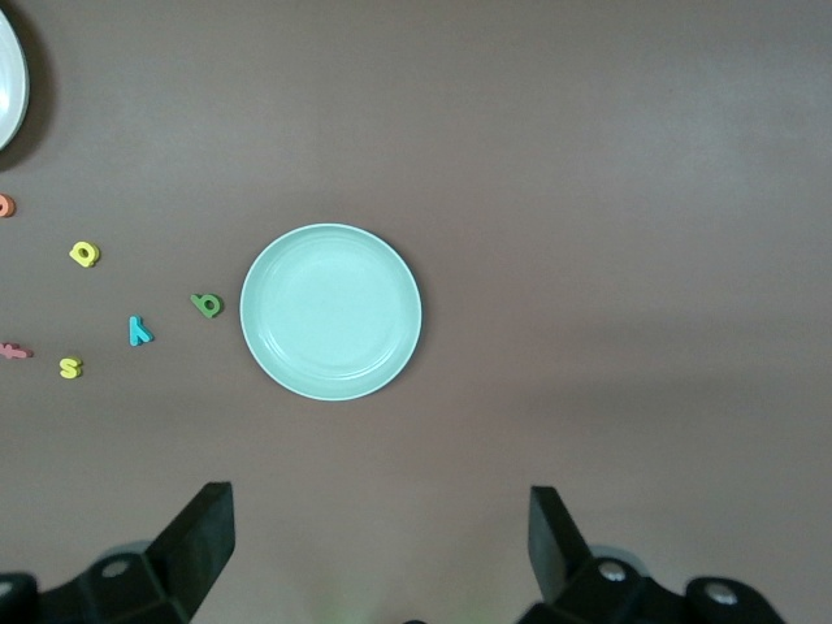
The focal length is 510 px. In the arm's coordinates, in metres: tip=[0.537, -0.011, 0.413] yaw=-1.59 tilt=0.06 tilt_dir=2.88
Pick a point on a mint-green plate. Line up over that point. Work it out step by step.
Mint-green plate: at (330, 304)
Going straight down, the gripper lands at: (411, 304)
Error right in the image ≈ -0.091 m
Error up in the image ≈ -0.002 m
Image right, in the arm's axes = (cos(yaw), sin(yaw)) = (cos(-1.59), sin(-1.59)) = (-0.019, -1.000)
Image up, in the arm's axes = (-sin(yaw), cos(yaw)) = (1.000, -0.019)
Move = error right × image right + error up × image up = -0.091 × (-0.019, -1.000) + (-0.002) × (1.000, -0.019) = (0.000, 0.091) m
New position = tip + move = (0.537, -0.011) + (0.000, 0.091) = (0.537, 0.080) m
Length of the move = √(0.000² + 0.091²) = 0.091 m
Lined up to begin with (within 0.02 m)? 0.091 ≥ 0.02, so no
